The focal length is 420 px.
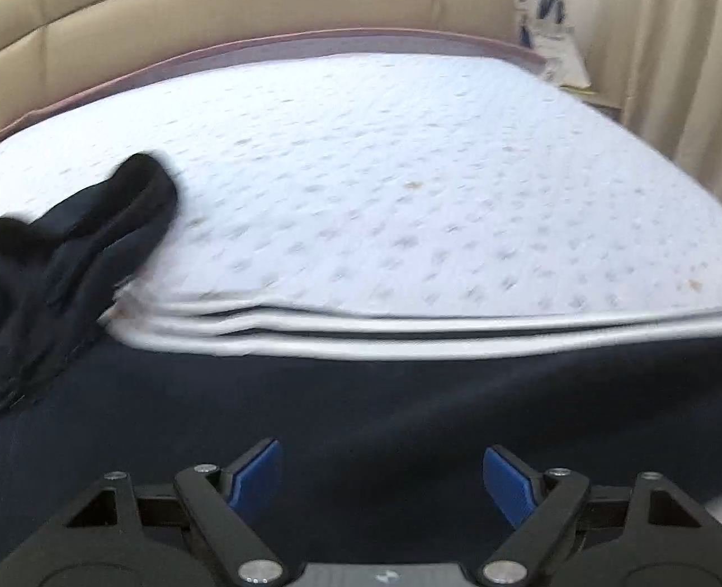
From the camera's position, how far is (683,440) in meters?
0.197

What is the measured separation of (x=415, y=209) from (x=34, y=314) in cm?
35.1

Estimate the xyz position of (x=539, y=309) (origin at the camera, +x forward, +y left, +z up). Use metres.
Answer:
(0.289, -0.132, -0.009)

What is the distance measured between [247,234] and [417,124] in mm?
341

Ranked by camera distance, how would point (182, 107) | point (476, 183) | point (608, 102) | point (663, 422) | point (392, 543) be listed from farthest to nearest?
point (608, 102), point (182, 107), point (476, 183), point (663, 422), point (392, 543)

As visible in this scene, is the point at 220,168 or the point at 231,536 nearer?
the point at 231,536

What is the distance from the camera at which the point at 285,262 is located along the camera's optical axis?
0.327 metres

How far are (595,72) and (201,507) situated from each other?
1.898m

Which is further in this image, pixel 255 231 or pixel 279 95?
pixel 279 95

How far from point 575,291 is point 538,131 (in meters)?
0.403

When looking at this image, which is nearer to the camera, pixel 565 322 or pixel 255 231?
pixel 565 322

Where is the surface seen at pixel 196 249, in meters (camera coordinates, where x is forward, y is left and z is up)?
(0.346, 0.144, 0.041)

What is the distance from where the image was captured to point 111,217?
0.338 metres

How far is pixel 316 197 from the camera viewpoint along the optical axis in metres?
0.406

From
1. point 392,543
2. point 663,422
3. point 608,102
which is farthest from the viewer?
point 608,102

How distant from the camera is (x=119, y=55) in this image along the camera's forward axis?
0.989 m

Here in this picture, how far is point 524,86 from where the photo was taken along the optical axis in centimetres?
83.9

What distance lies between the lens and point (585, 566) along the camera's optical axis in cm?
5.1

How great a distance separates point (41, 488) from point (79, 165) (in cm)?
55.6

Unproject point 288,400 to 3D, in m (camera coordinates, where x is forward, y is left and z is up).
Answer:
(0.225, 0.041, -0.059)

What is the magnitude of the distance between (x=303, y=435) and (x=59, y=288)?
0.251m

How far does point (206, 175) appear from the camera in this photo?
0.457 metres

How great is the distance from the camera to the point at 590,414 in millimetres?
208
